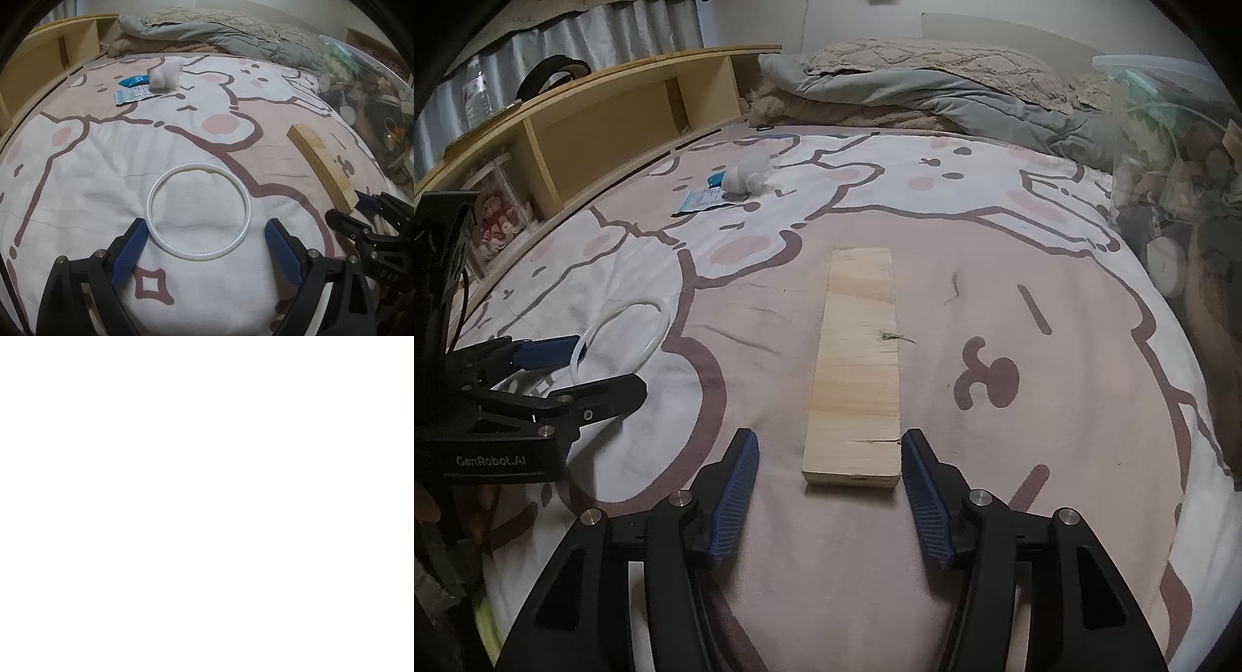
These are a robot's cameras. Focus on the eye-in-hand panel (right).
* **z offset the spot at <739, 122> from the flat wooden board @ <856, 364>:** 26.6 inches
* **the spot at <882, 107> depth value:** 22.8 inches
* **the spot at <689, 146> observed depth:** 25.5 inches
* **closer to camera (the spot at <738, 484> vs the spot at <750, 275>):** the spot at <738, 484>
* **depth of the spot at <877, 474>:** 3.6 inches
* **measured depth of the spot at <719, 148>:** 18.2 inches
